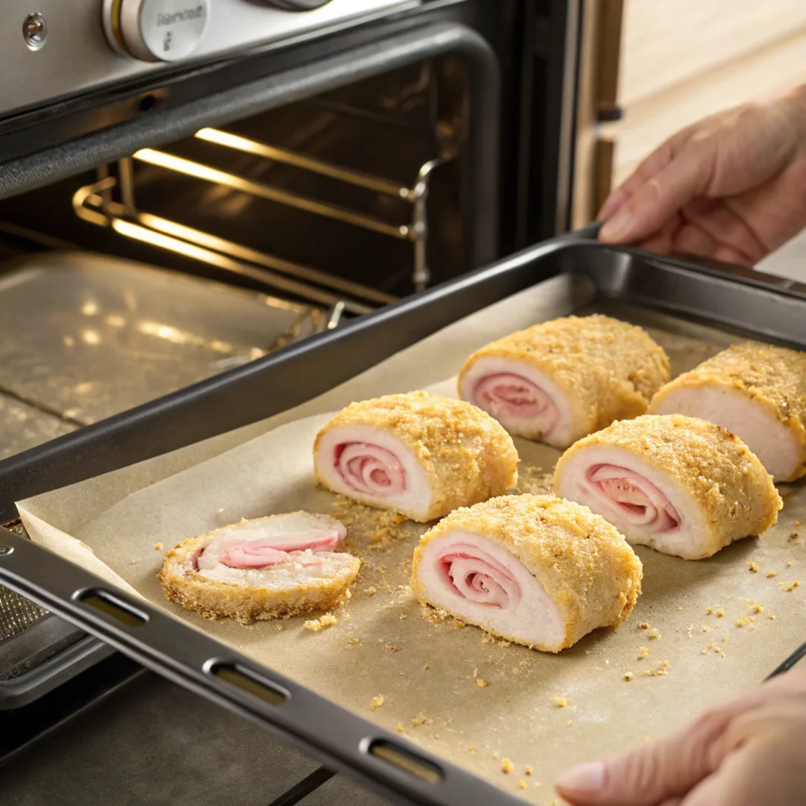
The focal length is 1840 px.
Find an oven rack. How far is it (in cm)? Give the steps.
Position in the image: (240, 256)
Opposite edges: (76, 192), (427, 240)
Size in the image = √((427 - 76)² + (240 - 192)²) = 354 px
Physical size ≈ 22.3 cm
Distance = focal length · physical size / size in the image = 1840 · 22.3 / 354 = 115.9 cm
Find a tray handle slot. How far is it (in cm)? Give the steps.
Position in the image: (248, 682)
Opposite edges: (205, 664), (289, 698)
Size in the image = √((289 - 205)² + (698 - 664)²) = 91 px
Physical size ≈ 3.4 cm
Distance = focal length · physical size / size in the image = 1840 · 3.4 / 91 = 68.7 cm
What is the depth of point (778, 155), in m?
1.075
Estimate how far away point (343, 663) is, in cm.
80.1
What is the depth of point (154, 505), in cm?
88.4
